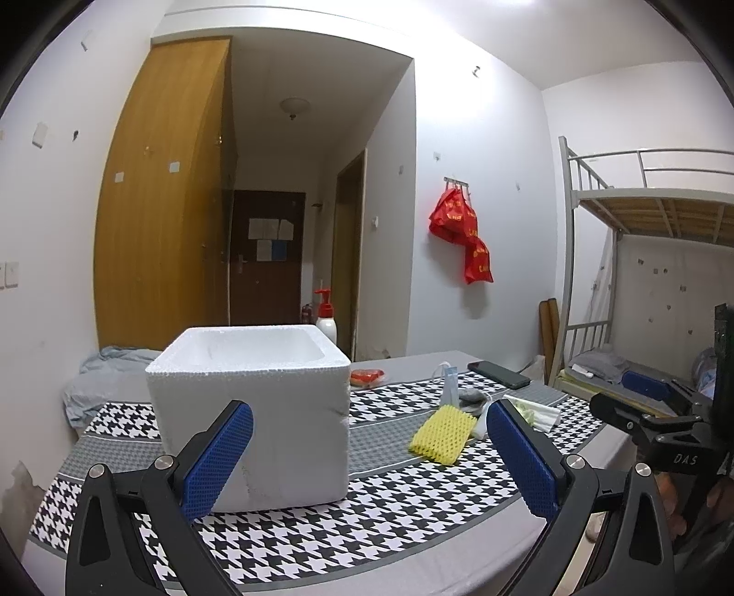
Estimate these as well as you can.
distance pixel 325,156 and pixel 541,229
(in meters) Return JSON. Answer: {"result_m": 2.95}
distance pixel 335,420 and pixel 208,127
(in meters) Return JSON. Answer: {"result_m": 1.93}
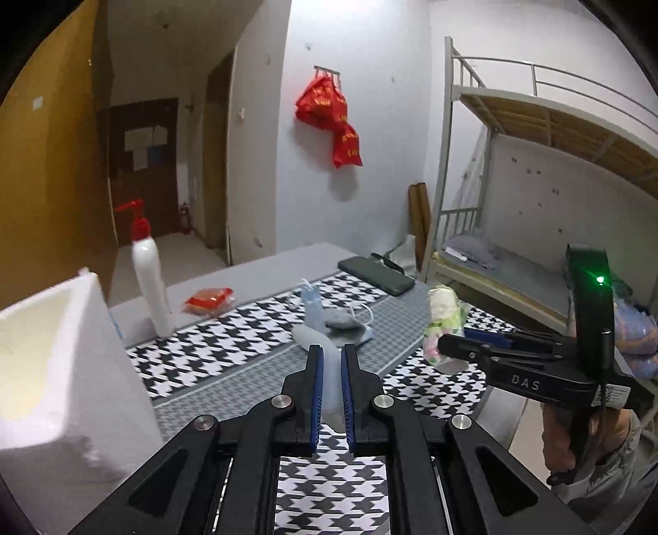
distance pixel 268,163 and pixel 362,101
(in meters) Return JSON. Answer: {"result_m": 0.81}
distance pixel 368,172 and pixel 318,261
(in meters) Return JSON. Answer: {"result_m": 1.42}
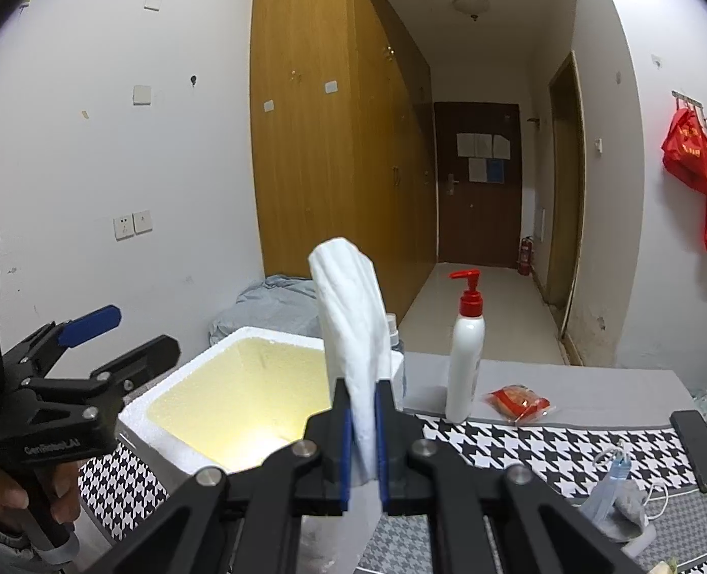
distance pixel 375,365 and pixel 527,316
(in meters) Return JSON. Answer: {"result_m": 2.63}
distance pixel 304,65 and pixel 208,80
(in meters) Return JSON. Answer: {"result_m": 0.48}
